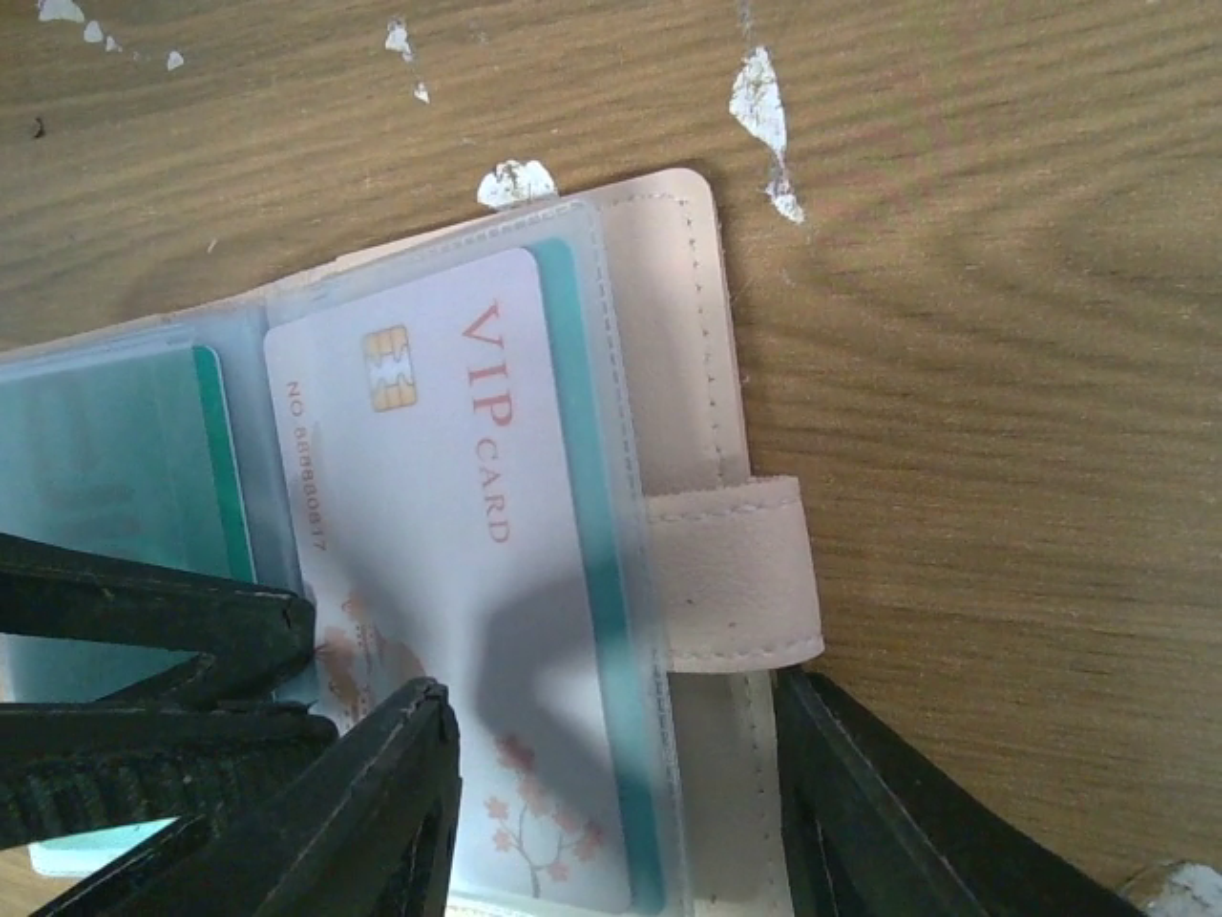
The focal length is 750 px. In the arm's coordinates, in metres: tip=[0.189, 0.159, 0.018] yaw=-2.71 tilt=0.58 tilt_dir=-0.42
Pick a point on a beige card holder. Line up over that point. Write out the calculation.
Beige card holder: pixel (728, 530)
Spot straight below the gripper: (617, 718)
Offset right in the image ≈ 0.015 m
Offset up in the image ≈ 0.025 m
Image right, in the arm's axes = (cos(yaw), sin(yaw)) = (cos(-2.71), sin(-2.71)) = (-0.908, -0.418)
Image up, in the arm's axes = (-sin(yaw), cos(yaw)) = (0.418, -0.908)
Move = offset right · image right + offset up · image up = 0.015 · (-0.908, -0.418) + 0.025 · (0.418, -0.908) = (-0.003, -0.029) m
Target = tip + move = (0.189, 0.159) + (-0.003, -0.029) = (0.186, 0.130) m
Distance to move = √((-0.003)² + (-0.029)²) = 0.029 m
Lined up already (within 0.02 m)? 0.029 ≥ 0.02, so no
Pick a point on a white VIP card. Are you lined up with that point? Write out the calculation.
White VIP card: pixel (413, 390)
Spot straight below the gripper: (617, 718)
Offset right in the image ≈ -0.029 m
Offset up in the image ≈ 0.043 m
Image right, in the arm's axes = (cos(yaw), sin(yaw)) = (cos(-2.71), sin(-2.71)) = (-0.908, -0.418)
Image up, in the arm's axes = (-sin(yaw), cos(yaw)) = (0.418, -0.908)
Move = offset right · image right + offset up · image up = -0.029 · (-0.908, -0.418) + 0.043 · (0.418, -0.908) = (0.044, -0.027) m
Target = tip + move = (0.189, 0.159) + (0.044, -0.027) = (0.233, 0.132) m
Distance to move = √(0.044² + (-0.027)²) = 0.052 m
Lined up (within 0.02 m)? 0.052 ≥ 0.02, so no
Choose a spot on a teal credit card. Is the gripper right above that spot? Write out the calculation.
Teal credit card: pixel (117, 453)
Spot straight below the gripper: (617, 718)
Offset right in the image ≈ -0.092 m
Offset up in the image ≈ 0.034 m
Image right, in the arm's axes = (cos(yaw), sin(yaw)) = (cos(-2.71), sin(-2.71)) = (-0.908, -0.418)
Image up, in the arm's axes = (-sin(yaw), cos(yaw)) = (0.418, -0.908)
Move = offset right · image right + offset up · image up = -0.092 · (-0.908, -0.418) + 0.034 · (0.418, -0.908) = (0.098, 0.008) m
Target = tip + move = (0.189, 0.159) + (0.098, 0.008) = (0.287, 0.167) m
Distance to move = √(0.098² + 0.008²) = 0.098 m
Lined up (within 0.02 m)? 0.098 ≥ 0.02, so no
